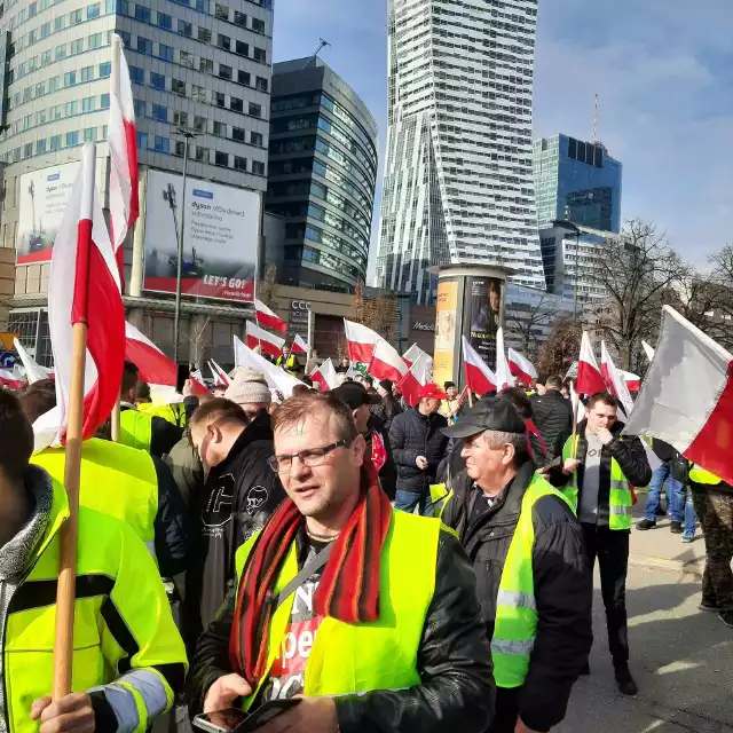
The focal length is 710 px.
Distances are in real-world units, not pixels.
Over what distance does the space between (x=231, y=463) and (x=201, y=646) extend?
1874 mm

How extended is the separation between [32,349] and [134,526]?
51.3 m

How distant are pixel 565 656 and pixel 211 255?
4662 cm

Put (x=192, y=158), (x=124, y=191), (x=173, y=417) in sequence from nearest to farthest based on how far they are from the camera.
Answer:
(x=124, y=191) → (x=173, y=417) → (x=192, y=158)

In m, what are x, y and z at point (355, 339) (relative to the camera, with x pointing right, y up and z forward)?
(-0.21, 0.52, 13.71)

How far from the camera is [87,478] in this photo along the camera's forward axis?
267 centimetres

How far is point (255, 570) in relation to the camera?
1.97 metres

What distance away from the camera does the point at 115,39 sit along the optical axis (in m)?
3.75

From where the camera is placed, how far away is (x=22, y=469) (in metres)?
1.74

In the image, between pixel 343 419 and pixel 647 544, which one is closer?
pixel 343 419

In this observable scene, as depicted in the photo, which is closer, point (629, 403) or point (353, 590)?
point (353, 590)

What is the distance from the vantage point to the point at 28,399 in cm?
321

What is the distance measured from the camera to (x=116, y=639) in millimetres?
1887

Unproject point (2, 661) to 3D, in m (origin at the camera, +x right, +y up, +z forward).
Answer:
(-0.86, -0.70, 1.68)

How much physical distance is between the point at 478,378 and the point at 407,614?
10.3m

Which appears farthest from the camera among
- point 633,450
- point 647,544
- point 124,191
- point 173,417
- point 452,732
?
point 647,544

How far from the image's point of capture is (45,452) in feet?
8.97

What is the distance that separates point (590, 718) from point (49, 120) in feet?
220

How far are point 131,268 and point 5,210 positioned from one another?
17580mm

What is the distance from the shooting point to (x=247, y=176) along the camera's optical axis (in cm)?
6550

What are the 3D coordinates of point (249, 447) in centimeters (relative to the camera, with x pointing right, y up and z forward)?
(-64, -44, 388)

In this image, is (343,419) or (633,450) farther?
(633,450)

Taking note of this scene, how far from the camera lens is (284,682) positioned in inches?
71.8
